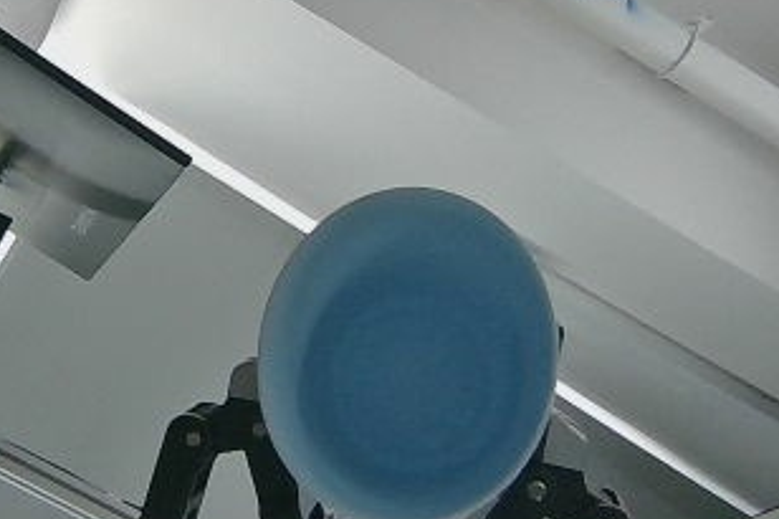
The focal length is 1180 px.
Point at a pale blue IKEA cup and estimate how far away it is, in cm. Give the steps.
Location: (405, 353)
Opposite edges: (259, 362), (555, 362)
Size in the image = 555 − 259 = 296 px
Actual size ≈ 7.4 cm
Depth = focal length × actual size / size in the image = 1180 × 7.4 / 296 = 29.5 cm
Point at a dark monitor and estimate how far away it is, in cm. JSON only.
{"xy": [11, 132], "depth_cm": 112.0}
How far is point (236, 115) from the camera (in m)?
2.709
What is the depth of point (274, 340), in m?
0.304
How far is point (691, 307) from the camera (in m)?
2.666
